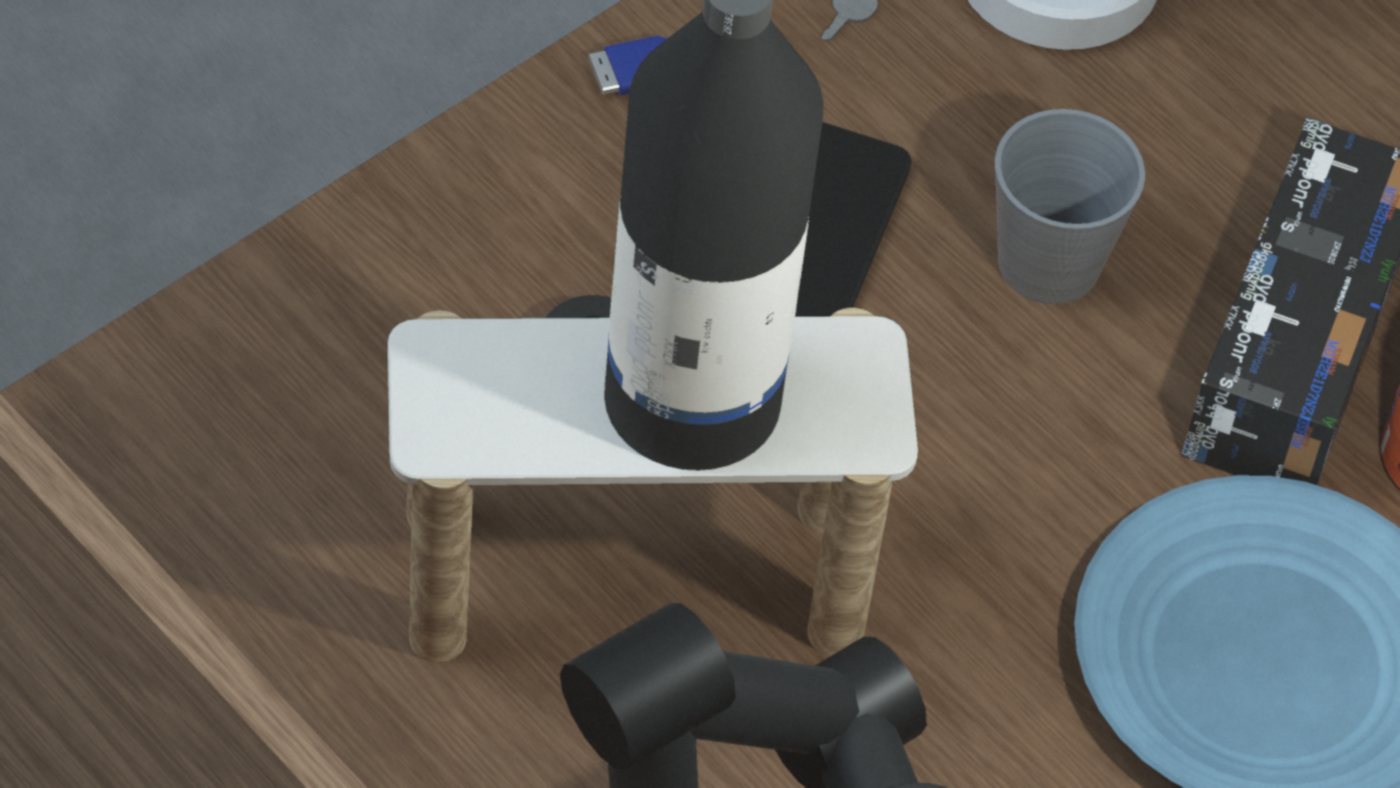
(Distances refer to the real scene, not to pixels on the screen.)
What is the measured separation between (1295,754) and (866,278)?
36.6 centimetres

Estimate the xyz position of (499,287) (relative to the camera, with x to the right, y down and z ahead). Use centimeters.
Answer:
(-11.0, -5.8, 238.5)

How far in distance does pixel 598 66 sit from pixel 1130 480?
1.283 ft

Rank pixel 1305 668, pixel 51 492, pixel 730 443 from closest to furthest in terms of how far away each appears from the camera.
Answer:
pixel 51 492
pixel 730 443
pixel 1305 668

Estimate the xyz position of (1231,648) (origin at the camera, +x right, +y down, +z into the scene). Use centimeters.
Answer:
(27.8, 13.3, 227.8)

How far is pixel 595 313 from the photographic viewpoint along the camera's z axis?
7.728 feet

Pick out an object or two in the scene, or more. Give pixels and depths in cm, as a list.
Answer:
- bottle (711, 237): 197.2 cm
- plate (1249, 636): 228.3 cm

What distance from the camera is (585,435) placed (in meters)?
2.13

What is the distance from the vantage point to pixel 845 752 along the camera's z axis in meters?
2.02

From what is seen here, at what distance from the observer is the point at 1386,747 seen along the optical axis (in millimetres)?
2240

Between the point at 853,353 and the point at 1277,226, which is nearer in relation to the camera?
the point at 853,353

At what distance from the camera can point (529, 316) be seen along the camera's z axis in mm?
2375

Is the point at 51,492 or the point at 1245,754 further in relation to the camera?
the point at 1245,754

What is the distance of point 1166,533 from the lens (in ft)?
7.56

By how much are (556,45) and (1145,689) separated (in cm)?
52.3

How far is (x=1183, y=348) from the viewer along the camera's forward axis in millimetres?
2392

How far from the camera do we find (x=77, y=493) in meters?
1.96

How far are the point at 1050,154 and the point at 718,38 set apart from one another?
0.52 m
